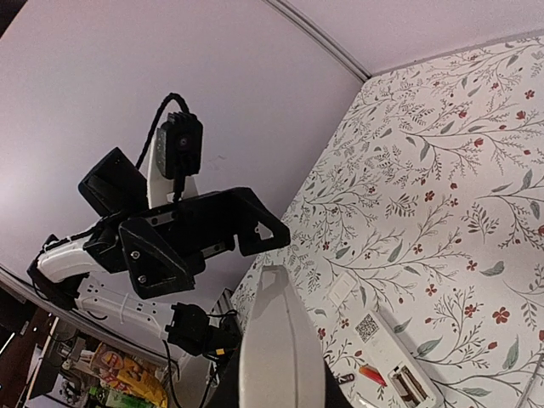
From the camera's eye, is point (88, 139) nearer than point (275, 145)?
Yes

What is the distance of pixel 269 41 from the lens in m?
0.691

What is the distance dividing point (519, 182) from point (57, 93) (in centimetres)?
88.0

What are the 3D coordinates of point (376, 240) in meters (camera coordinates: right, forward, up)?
(0.152, 0.406, -0.057)

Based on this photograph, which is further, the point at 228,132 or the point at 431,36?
the point at 228,132

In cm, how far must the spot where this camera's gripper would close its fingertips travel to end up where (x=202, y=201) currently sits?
18.1

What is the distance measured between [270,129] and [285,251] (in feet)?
1.022

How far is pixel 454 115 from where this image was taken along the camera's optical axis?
1.267ft

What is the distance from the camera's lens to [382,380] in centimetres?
25.4

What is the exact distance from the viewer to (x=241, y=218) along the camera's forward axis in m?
0.273

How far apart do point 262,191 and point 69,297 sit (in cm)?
51.5

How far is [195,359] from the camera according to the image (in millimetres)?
653

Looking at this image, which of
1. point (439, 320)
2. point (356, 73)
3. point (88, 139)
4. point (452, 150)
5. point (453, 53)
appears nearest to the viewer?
point (439, 320)

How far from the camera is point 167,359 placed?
73.4 cm

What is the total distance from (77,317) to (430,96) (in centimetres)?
99.5

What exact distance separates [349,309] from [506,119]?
1.120 feet

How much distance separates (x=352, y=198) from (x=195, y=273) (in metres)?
0.346

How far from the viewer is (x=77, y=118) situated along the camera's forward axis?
0.562m

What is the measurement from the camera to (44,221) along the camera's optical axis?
0.572 m

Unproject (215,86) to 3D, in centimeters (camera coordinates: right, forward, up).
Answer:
(-14.2, 66.5, 28.5)

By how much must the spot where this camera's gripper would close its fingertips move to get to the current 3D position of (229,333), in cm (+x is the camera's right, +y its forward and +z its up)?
(-9.2, 46.7, -22.1)

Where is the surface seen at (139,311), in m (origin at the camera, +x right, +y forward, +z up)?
(-0.248, 0.474, -0.202)

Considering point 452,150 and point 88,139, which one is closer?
point 452,150

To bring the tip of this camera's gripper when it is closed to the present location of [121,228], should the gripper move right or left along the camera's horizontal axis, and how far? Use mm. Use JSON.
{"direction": "left", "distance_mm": 116}

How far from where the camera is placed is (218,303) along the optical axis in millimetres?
762

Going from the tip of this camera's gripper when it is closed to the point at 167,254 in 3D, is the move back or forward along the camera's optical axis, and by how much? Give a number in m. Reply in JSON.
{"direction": "forward", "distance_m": 0.088}

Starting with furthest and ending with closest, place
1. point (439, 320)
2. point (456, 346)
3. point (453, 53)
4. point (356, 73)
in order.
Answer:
point (356, 73) → point (453, 53) → point (439, 320) → point (456, 346)
